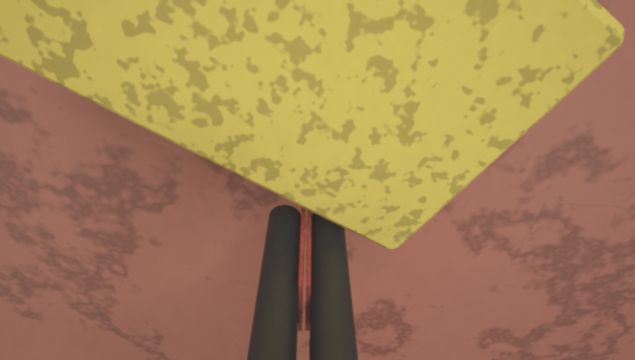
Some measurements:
Guess how far the sponge at column 324, row 87 is from the lens.

About 2.8in

How far away does the spot at column 108, row 347 sit from the point where this was shot?

About 7.7in

Where along the depth axis is the spot at column 195, row 253, counting from the camera?

About 6.0in

What's the 3D distance the spot at column 108, row 347 to the sponge at column 324, row 87?

About 7.9in

How far off is the spot at column 195, row 340 from whoever took this picture?

About 7.5in

what is distance of the spot at column 120, row 343 to the camera

About 7.6in

How far from the camera would you say the spot at column 598, row 163 is?

About 4.8in

Could you estimate how far the spot at column 247, row 295 is from the camera?

About 6.6in

